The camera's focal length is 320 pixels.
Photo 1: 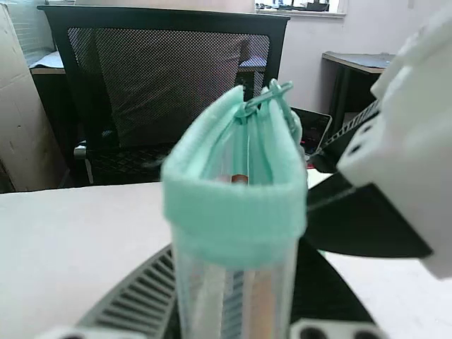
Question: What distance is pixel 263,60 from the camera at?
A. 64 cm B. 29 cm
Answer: A. 64 cm

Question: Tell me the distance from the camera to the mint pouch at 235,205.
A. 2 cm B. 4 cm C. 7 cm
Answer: C. 7 cm

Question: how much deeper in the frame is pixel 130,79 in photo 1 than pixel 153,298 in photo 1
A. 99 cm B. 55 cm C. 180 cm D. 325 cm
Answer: B. 55 cm

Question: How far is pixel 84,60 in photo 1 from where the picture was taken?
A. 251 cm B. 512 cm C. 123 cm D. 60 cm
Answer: D. 60 cm

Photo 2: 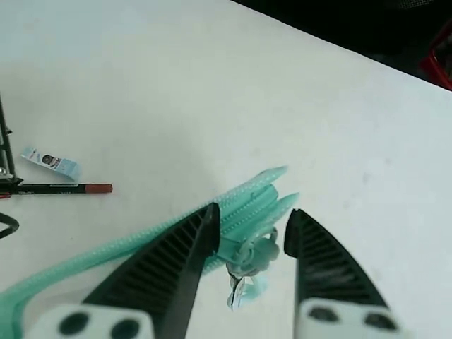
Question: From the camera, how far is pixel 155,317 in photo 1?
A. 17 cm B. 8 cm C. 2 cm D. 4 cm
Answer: B. 8 cm

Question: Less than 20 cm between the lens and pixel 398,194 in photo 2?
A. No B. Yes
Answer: A. No

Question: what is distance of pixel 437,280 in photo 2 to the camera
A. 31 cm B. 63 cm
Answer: A. 31 cm

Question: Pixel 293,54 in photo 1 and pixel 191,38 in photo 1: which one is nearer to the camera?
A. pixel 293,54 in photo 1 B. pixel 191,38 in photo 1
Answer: B. pixel 191,38 in photo 1

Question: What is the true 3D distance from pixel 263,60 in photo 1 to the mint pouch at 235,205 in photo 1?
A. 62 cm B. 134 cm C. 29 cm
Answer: A. 62 cm

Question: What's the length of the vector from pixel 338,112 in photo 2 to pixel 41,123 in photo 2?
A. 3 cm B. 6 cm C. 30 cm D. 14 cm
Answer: C. 30 cm

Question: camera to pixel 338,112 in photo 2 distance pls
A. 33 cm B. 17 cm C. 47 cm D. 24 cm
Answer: A. 33 cm

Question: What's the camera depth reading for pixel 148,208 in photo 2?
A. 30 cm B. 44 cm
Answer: A. 30 cm

